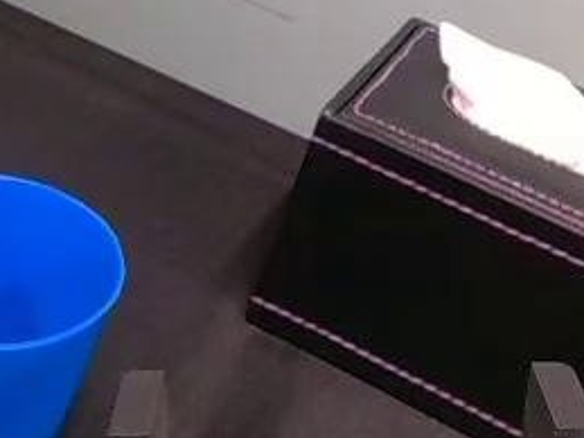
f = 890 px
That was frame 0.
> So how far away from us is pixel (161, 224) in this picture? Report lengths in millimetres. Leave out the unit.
377
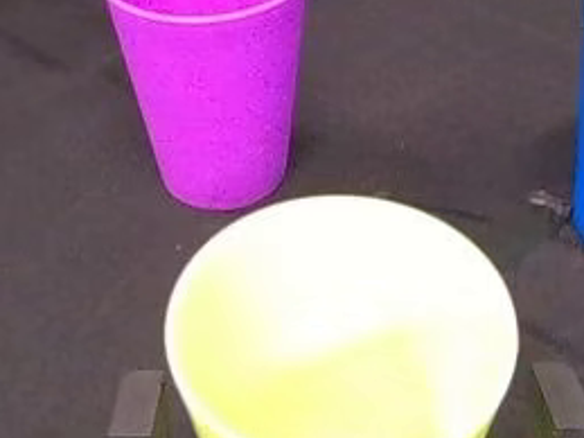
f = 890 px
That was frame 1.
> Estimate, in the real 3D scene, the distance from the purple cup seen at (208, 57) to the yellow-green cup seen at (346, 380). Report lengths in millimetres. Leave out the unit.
100
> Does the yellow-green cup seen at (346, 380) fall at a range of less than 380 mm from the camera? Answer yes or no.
yes
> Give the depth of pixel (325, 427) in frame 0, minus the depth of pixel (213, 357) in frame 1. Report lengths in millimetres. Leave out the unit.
138
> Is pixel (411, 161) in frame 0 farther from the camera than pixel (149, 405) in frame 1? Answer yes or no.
yes
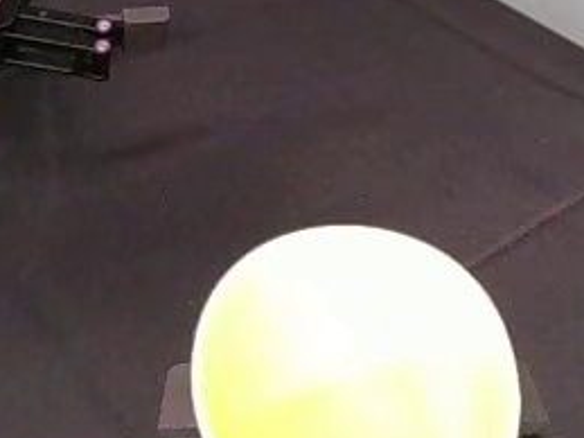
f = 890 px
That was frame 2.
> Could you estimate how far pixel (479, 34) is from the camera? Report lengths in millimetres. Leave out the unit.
533
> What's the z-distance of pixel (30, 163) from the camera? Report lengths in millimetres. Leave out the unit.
433
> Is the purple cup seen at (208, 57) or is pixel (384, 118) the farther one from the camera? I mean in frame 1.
pixel (384, 118)
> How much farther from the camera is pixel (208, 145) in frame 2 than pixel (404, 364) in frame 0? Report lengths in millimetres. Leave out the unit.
118
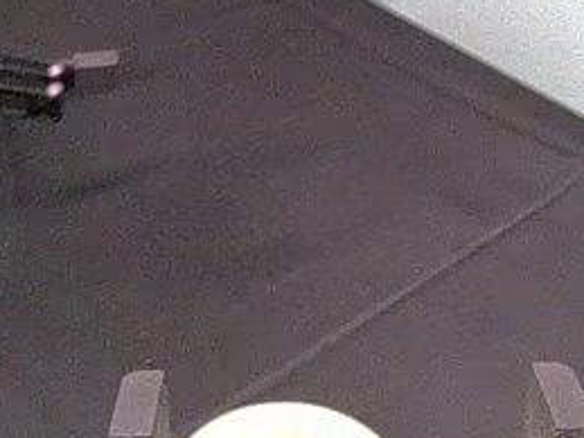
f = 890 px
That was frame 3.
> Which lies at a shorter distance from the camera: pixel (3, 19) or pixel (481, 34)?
pixel (3, 19)
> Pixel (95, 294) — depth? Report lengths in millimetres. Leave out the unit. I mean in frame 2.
373
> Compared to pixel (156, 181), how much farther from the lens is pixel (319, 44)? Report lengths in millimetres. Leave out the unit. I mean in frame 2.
95
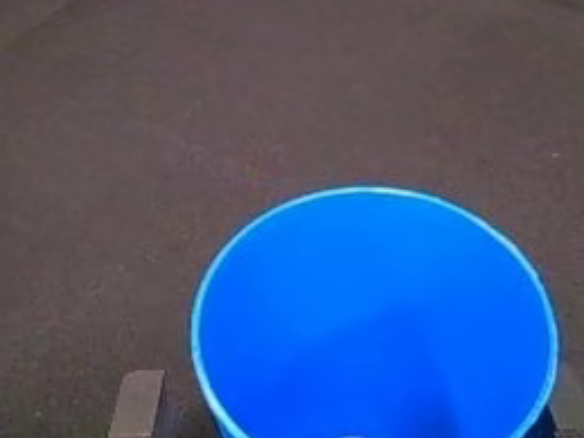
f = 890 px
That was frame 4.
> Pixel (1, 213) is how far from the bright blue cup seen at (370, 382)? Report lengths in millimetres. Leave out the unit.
139
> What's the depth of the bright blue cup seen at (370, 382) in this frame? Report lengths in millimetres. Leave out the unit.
218
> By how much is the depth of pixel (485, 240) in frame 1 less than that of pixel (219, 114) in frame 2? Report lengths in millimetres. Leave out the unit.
174
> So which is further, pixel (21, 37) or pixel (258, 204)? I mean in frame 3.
pixel (21, 37)
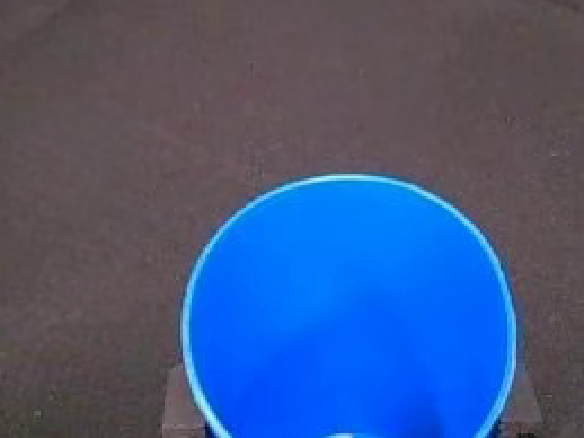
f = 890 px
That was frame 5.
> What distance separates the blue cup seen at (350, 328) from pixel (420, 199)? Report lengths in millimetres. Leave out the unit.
37
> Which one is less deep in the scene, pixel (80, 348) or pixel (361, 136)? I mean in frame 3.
pixel (80, 348)
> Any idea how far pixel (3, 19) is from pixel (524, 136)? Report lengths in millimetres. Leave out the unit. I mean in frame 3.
352
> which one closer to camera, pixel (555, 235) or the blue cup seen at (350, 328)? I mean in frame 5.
blue cup seen at (350, 328)
